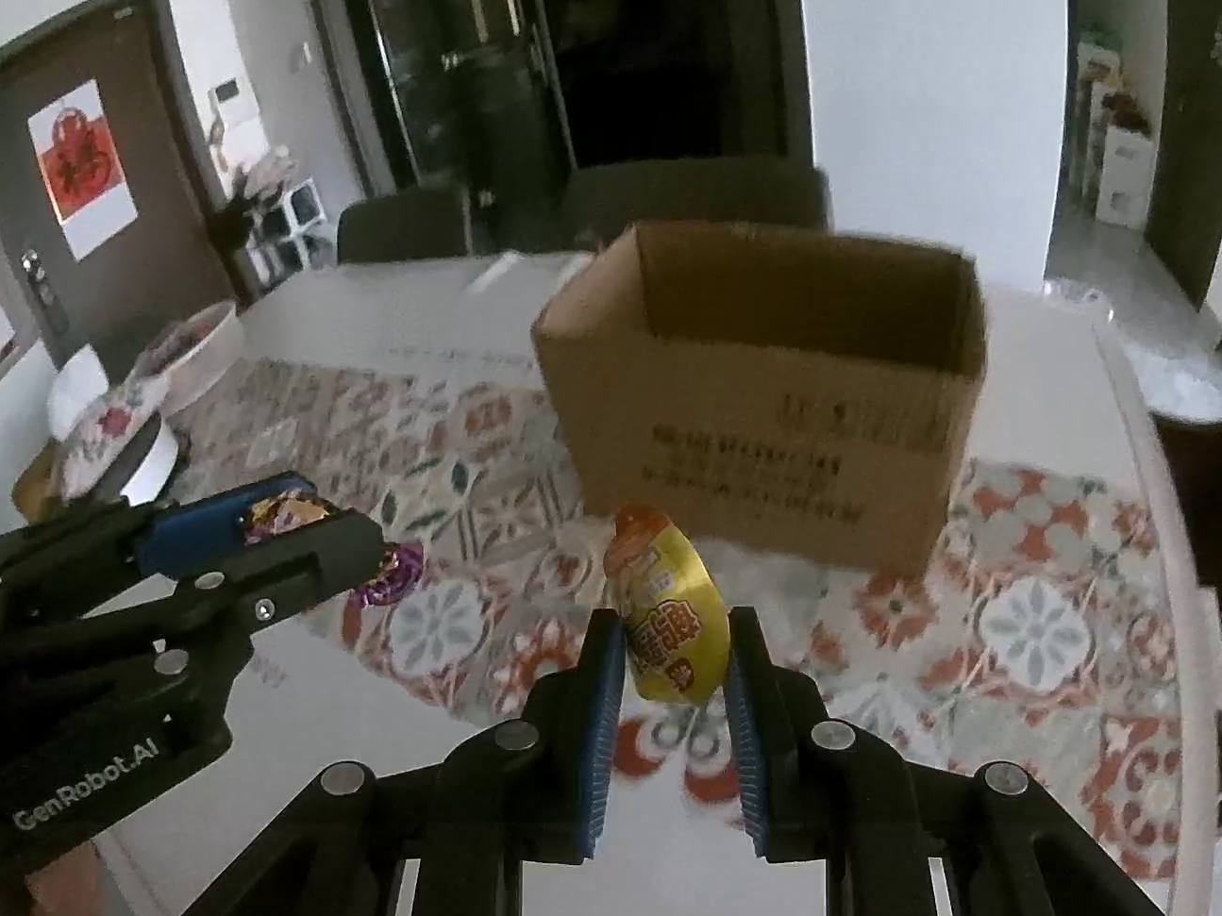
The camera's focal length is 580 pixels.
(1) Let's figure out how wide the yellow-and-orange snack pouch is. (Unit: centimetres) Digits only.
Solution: 2
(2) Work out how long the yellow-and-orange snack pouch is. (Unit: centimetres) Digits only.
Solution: 4
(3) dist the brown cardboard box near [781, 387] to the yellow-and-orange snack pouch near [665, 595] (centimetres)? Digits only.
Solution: 17
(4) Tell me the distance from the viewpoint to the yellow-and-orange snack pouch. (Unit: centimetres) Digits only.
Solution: 10
